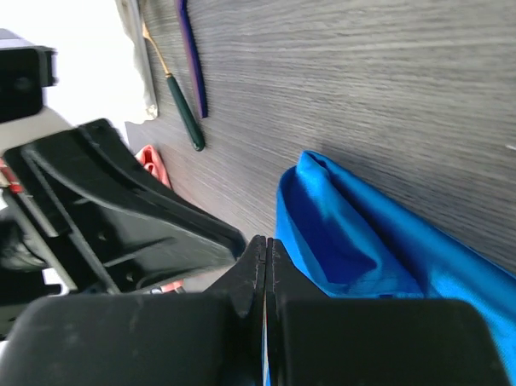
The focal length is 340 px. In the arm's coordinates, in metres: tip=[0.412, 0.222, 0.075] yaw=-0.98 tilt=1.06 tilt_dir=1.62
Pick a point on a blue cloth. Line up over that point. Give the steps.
Blue cloth: at (362, 247)
Going straight down, the gripper lands at: (310, 230)
Offset right in the picture ≈ 0.023 m
Offset up in the picture ≈ -0.001 m
Picture right, in the arm's axes = (cos(yaw), sin(yaw)) = (cos(-0.98), sin(-0.98)) = (0.557, -0.830)
Picture up, in the arm's axes = (-sin(yaw), cos(yaw)) = (0.830, 0.557)
Move = offset right · picture right + offset up · picture up = 0.023 · (0.557, -0.830) + (-0.001) · (0.830, 0.557) = (0.012, -0.020) m
Goal = tip + move = (0.412, 0.222) + (0.012, -0.020) = (0.424, 0.202) m
Length of the move = √(0.012² + (-0.020)²) = 0.023 m
Lined up before moving (within 0.02 m)? 0.023 ≥ 0.02, so no
